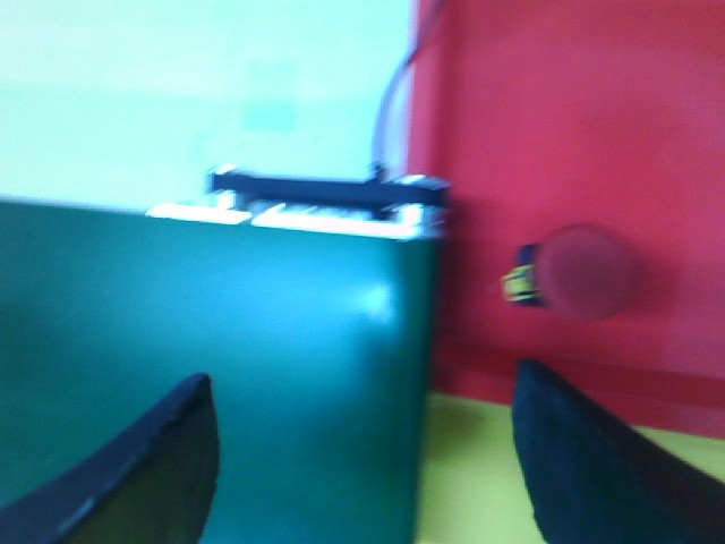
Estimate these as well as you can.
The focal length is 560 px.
[INFO] depth reading for the spot at (x=713, y=241): 28 cm
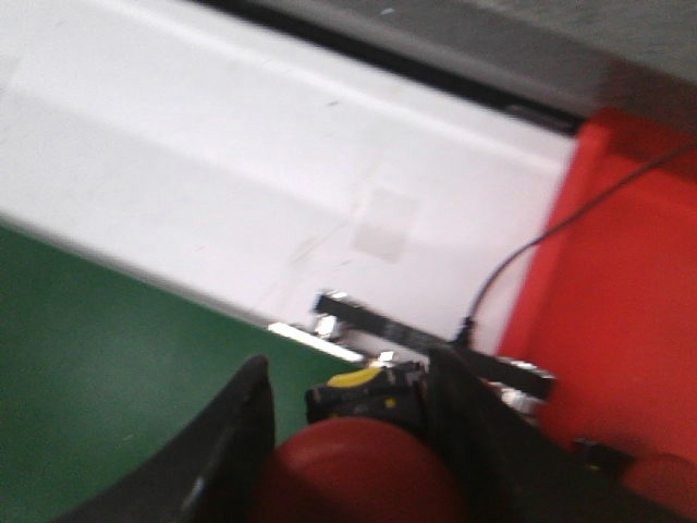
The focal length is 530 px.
[INFO] depth reading for the spot at (x=153, y=309): 24 cm
